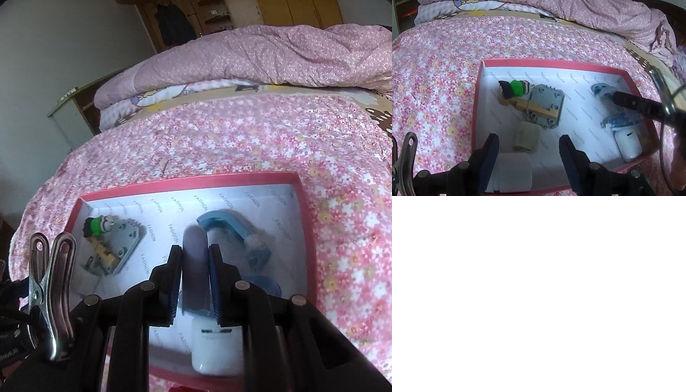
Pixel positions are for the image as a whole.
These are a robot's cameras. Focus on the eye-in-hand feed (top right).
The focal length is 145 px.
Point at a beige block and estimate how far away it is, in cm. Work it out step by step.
Position in the image: (527, 137)
Endpoints: (515, 135), (539, 139)
Span in the image = √((539 - 515)² + (139 - 135)²) = 24 px
True span ≈ 2.6 cm
Depth = focal length × true span / span in the image = 145 × 2.6 / 24 = 15.7 cm
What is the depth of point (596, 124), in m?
0.201
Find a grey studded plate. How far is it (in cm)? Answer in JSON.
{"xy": [548, 104], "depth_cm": 19.9}
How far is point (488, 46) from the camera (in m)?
0.293
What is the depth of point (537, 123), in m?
0.180
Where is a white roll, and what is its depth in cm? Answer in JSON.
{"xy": [513, 170], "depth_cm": 11.2}
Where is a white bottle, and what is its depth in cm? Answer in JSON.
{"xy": [629, 142], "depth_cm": 16.9}
